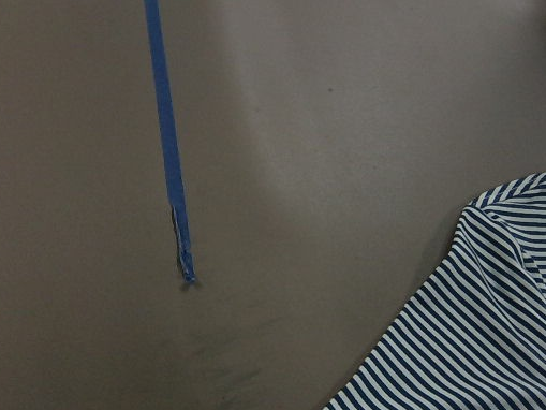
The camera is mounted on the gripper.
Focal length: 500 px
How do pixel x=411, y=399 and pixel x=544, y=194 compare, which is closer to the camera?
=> pixel x=411, y=399
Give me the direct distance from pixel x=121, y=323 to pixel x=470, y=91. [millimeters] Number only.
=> 284
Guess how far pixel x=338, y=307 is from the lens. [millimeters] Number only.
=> 268
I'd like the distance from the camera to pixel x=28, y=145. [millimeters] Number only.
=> 289
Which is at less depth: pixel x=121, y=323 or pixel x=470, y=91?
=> pixel x=121, y=323
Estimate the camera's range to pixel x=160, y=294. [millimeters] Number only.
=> 258
